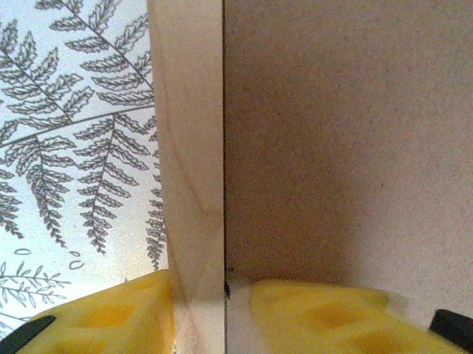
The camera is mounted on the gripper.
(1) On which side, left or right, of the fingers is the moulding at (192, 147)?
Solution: left
